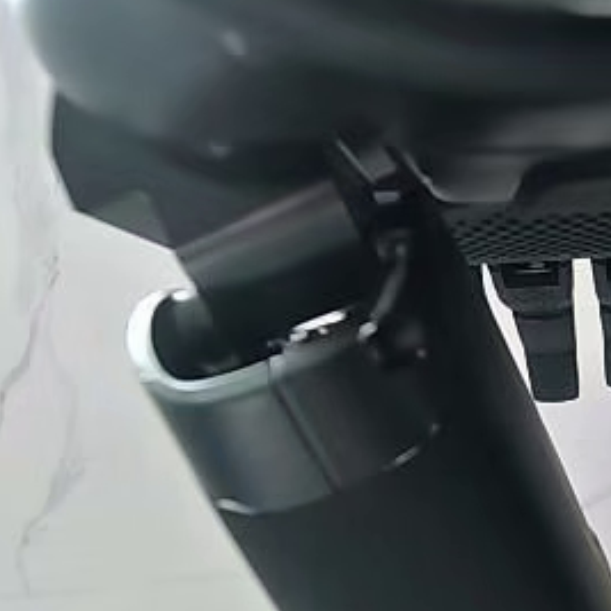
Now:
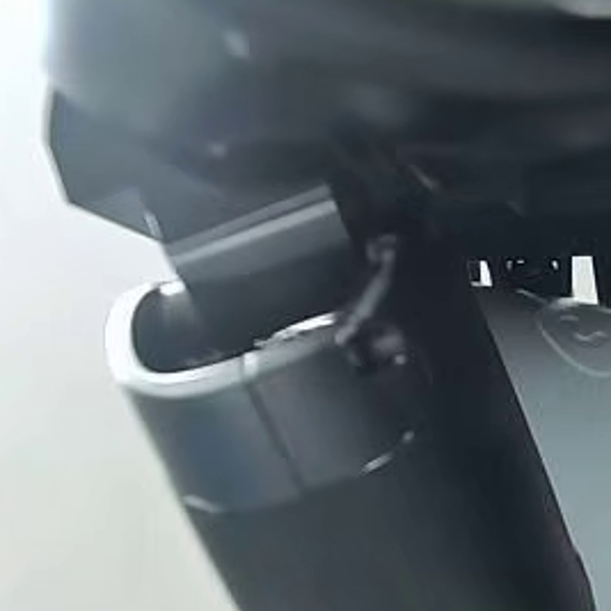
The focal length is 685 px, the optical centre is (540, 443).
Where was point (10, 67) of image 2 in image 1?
out of view
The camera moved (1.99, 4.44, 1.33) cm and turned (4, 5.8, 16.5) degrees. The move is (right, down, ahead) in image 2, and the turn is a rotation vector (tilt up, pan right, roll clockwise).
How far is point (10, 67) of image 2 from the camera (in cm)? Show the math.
Match in image 1: out of view, so can't triangulate
Estimated depth ≈ 66.2 cm
